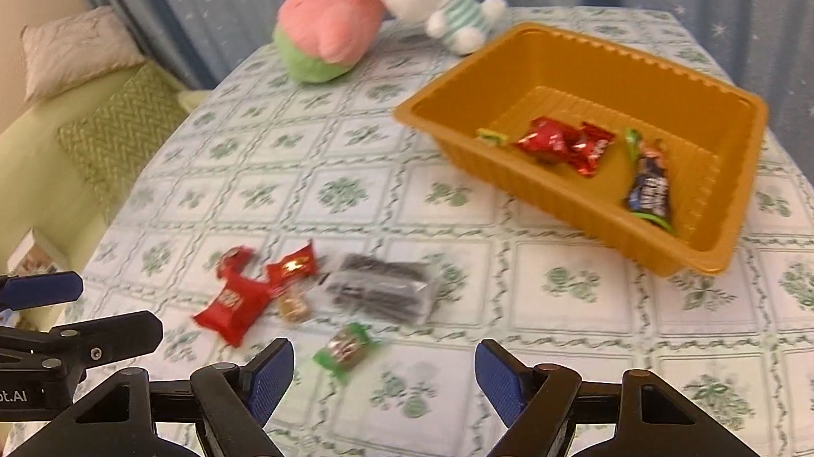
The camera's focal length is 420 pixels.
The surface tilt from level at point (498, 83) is 74 degrees.
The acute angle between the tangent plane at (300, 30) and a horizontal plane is 51 degrees.
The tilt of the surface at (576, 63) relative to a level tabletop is 78 degrees.
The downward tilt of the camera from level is 47 degrees.
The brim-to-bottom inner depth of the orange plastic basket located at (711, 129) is 6.3 centimetres.
